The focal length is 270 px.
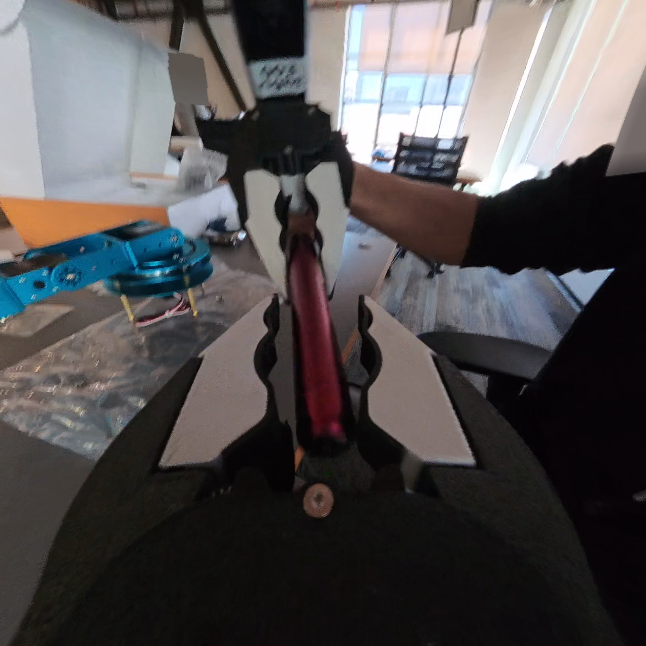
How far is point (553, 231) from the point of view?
303 millimetres

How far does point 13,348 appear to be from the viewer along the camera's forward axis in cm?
28.2

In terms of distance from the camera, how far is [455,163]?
1.861 meters

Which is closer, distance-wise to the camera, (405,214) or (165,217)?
(405,214)

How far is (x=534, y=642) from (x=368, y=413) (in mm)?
44

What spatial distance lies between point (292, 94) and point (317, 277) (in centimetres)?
15.1

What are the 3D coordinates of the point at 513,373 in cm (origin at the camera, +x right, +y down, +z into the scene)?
(28.9, 7.7, 41.4)

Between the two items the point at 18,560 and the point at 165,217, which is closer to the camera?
the point at 18,560

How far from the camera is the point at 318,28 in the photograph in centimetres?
490.5

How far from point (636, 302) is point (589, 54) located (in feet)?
15.827

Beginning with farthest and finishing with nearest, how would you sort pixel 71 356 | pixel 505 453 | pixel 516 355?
pixel 516 355 > pixel 71 356 > pixel 505 453

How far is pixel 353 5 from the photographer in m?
4.606

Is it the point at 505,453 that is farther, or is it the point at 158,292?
the point at 158,292

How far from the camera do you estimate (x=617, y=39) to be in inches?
99.92

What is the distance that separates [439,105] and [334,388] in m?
6.568

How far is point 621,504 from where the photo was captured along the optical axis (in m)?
0.206

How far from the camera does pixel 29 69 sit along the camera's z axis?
13.76 inches

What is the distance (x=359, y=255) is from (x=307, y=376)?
471 mm

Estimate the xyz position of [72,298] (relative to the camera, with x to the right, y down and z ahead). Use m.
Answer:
(-0.335, -0.032, 0.366)

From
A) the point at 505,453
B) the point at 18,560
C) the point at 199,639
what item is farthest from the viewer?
the point at 18,560

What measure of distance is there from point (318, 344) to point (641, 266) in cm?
30.1

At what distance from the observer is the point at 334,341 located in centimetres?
14.5

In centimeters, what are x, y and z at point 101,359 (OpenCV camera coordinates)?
(-22.5, 3.7, 27.6)
